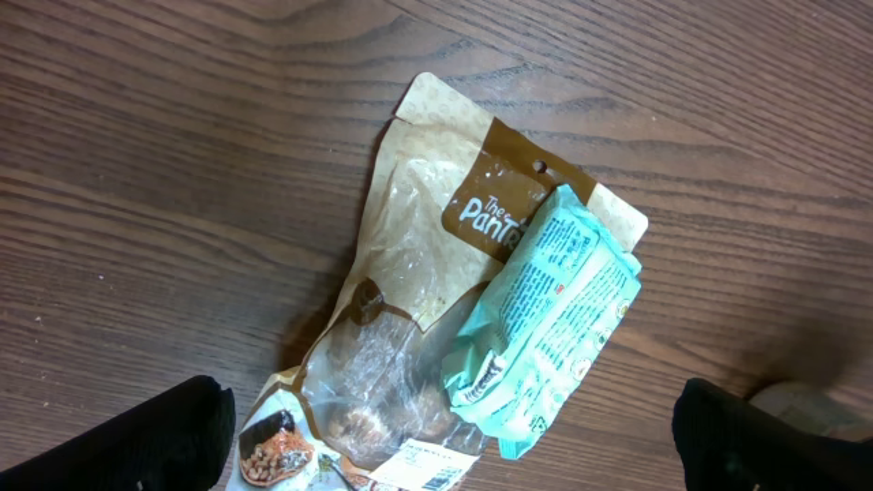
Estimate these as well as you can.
> What side-to-side motion aligns the claw with the brown snack pouch at [465, 177], in cm? Leave out the unit. Count left as positive.
-1.4
> Is the gripper more to the left than the teal-green plastic packet at [540, 325] is?
Yes
> What advance is still needed to bring the fingertips level with the brown snack pouch at [465, 177], in cm? Leave out the unit.
13.6
